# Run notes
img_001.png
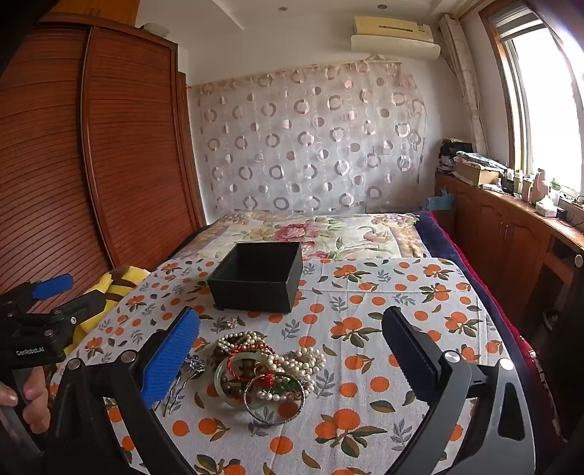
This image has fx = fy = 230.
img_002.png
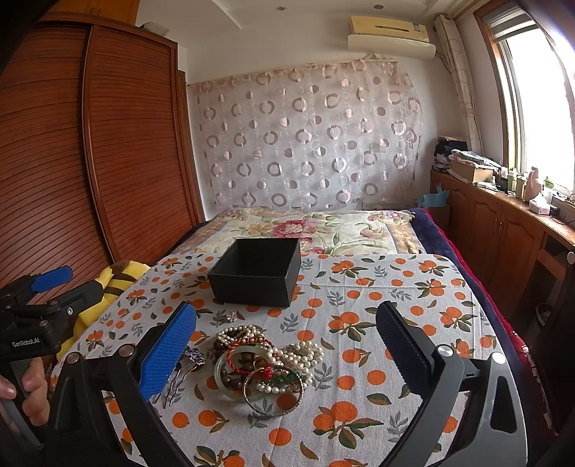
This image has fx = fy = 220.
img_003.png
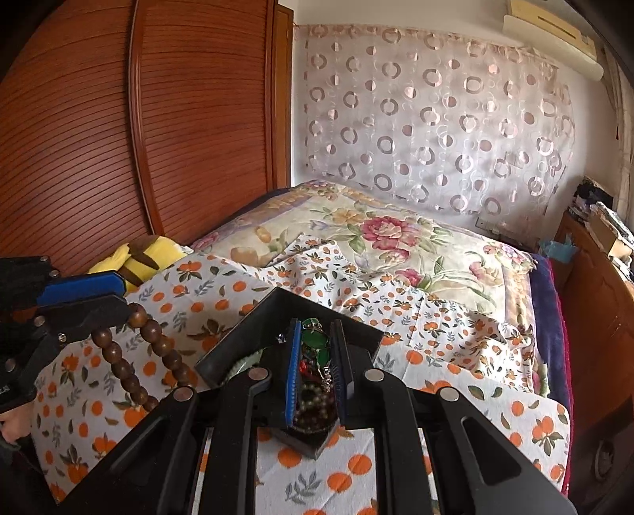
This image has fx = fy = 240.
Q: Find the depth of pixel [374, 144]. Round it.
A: Around 1.8 m
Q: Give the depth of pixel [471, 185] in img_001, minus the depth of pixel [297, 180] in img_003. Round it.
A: -1.1 m
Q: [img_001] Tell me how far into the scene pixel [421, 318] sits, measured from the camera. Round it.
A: Around 0.3 m
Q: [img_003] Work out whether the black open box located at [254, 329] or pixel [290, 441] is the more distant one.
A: The black open box located at [254, 329]
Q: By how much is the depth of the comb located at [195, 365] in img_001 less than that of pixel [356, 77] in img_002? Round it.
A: 1.3 m
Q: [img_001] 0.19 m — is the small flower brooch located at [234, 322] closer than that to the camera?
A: Nope
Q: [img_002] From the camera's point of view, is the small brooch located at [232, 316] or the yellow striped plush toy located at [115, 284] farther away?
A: The yellow striped plush toy
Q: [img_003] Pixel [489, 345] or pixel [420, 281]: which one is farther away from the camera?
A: Pixel [420, 281]
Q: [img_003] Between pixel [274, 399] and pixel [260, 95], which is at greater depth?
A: Pixel [260, 95]
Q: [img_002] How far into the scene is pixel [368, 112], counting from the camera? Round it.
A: Around 1.7 m
